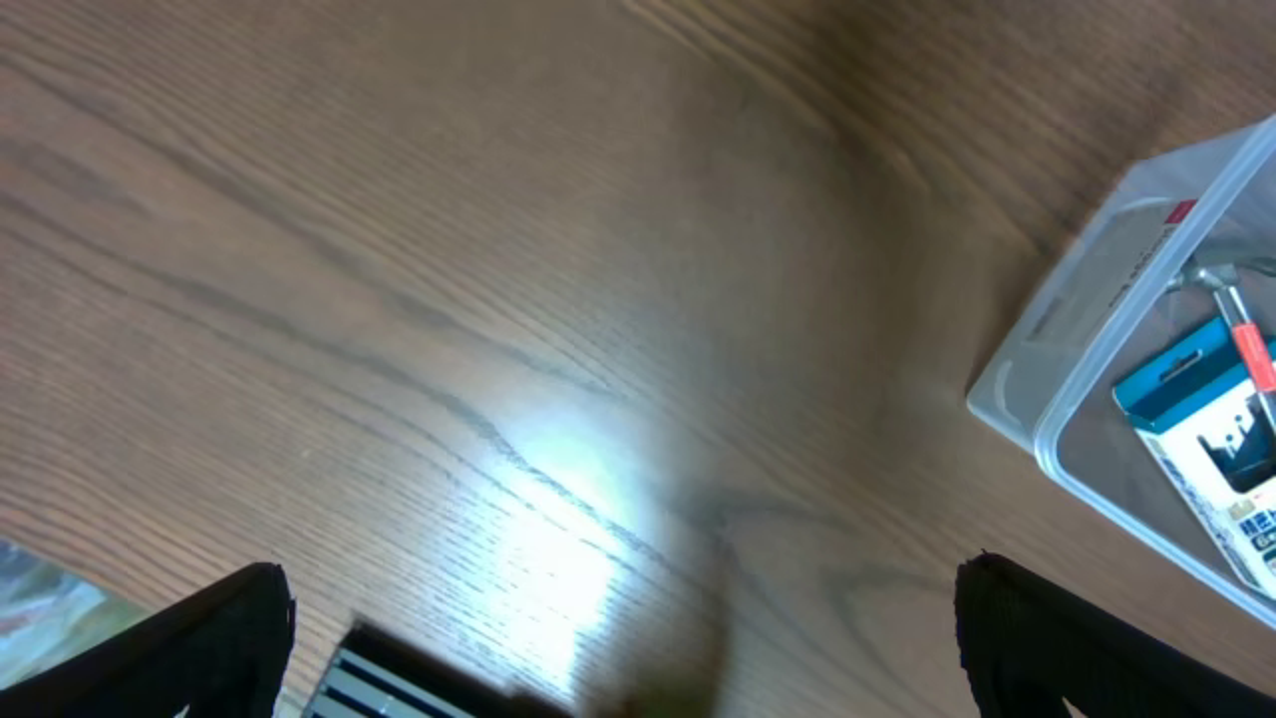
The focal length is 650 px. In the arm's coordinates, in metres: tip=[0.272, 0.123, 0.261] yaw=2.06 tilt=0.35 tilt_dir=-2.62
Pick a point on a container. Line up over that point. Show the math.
Container: at (1193, 198)
Going straight down, the gripper lands at: (644, 367)
Offset right in the image ≈ 0.231 m
Offset up in the image ≈ 0.085 m
Image right, in the arm's axes = (cos(yaw), sin(yaw)) = (cos(2.06), sin(2.06)) = (-0.470, 0.883)
Image up, in the arm's axes = (-sin(yaw), cos(yaw)) = (-0.883, -0.470)
Move = offset right × image right + offset up × image up = 0.231 × (-0.470, 0.883) + 0.085 × (-0.883, -0.470) = (-0.184, 0.164) m
Target = tip + move = (0.272, 0.123) + (-0.184, 0.164) = (0.088, 0.287) m
Length of the move = √((-0.184)² + 0.164²) = 0.246 m
Already lined up (within 0.02 m)? 0.246 ≥ 0.02, so no
